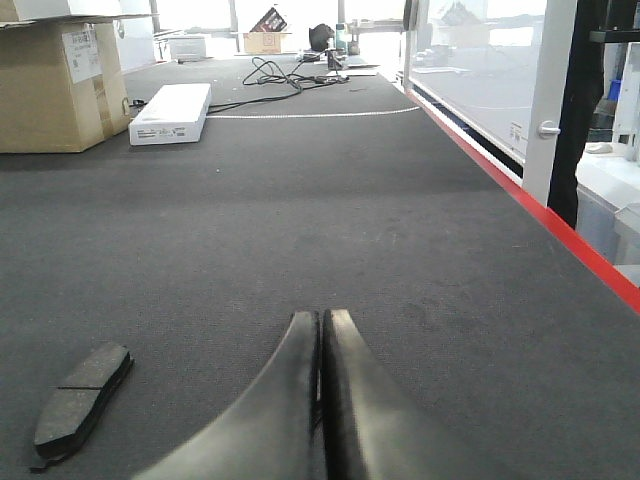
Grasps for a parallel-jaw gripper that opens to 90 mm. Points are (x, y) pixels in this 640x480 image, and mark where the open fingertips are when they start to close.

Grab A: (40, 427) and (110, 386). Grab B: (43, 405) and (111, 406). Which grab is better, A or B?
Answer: B

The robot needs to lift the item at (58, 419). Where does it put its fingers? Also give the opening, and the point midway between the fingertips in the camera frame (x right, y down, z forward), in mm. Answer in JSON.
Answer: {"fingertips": [[43, 396], [122, 398]], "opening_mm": 59, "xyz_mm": [-171, 125, 361]}

